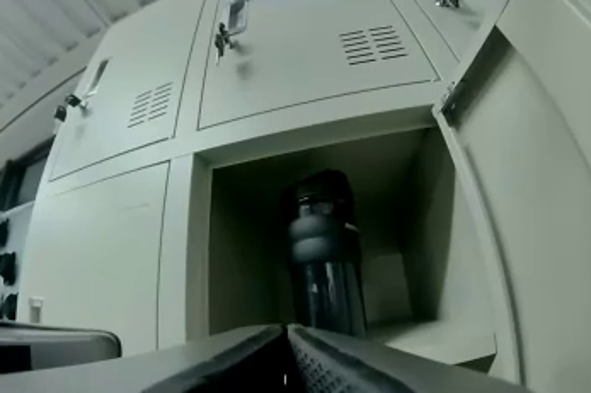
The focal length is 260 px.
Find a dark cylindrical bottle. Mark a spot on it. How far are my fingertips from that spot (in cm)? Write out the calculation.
Where the fingertips would meet: pixel (268, 317), depth ≈ 10.7 cm
Dark cylindrical bottle: pixel (322, 256), depth ≈ 26.2 cm
Ahead = object depth - fingertip depth = 26.2 - 10.7 = 15.5 cm
Right of the fingertips ≈ 4.7 cm
Down from the fingertips ≈ 0.9 cm
Total distance = sqrt(ahead^2 + right^2 + down^2) = sqrt(15.5^2 + 4.7^2 + 0.9^2) = 16.2 cm
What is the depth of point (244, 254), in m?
0.32
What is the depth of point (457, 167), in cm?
19.4
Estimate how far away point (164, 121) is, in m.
0.30
